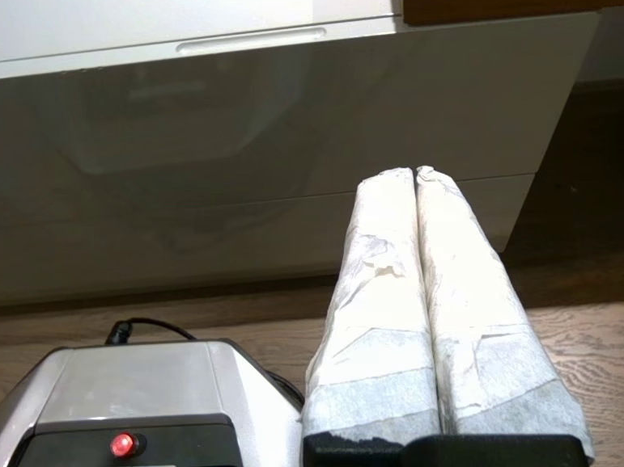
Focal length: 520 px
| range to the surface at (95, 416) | 26.1 inches. |
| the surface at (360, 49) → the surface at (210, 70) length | 5.0 inches. |
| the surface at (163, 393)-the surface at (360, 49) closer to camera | The surface at (360, 49). |
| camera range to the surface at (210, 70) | 17.5 inches. |
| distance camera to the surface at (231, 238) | 29.2 inches. |
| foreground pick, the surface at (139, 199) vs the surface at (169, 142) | The surface at (169, 142). |
